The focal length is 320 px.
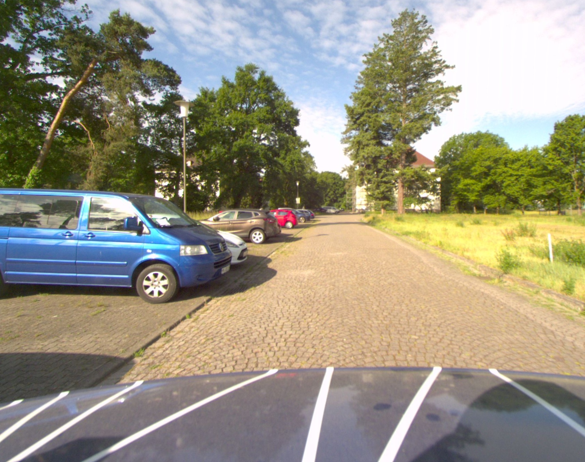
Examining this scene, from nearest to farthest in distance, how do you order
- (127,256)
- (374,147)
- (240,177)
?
(127,256)
(374,147)
(240,177)

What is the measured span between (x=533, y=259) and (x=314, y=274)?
585cm

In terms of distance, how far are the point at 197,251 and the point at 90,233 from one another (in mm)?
1852

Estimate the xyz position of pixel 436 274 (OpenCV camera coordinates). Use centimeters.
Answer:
(368, 111, 773)

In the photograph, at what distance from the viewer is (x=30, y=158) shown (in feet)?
104

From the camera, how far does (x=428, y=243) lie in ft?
42.7

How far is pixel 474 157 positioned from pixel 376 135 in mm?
17702

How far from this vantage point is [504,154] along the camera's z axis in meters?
44.8

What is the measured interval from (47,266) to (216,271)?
2.65 m

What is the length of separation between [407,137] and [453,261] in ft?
126

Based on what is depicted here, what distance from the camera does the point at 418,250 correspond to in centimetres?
1230

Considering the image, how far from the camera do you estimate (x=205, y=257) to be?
6.02m

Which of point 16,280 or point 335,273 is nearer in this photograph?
point 16,280

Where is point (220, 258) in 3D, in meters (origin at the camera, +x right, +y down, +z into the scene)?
(-1.33, 0.51, 6.46)

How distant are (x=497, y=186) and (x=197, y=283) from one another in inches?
2132

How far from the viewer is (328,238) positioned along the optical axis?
54.4 ft

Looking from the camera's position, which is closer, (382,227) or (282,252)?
(282,252)

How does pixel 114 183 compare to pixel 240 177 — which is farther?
pixel 114 183

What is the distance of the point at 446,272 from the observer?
26.4ft

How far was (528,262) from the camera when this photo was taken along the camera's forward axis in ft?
25.1

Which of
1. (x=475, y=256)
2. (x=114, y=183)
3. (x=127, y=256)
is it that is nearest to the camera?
(x=127, y=256)

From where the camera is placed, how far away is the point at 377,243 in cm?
1450

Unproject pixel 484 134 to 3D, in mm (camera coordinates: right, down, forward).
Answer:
(40793, -20206, 61151)
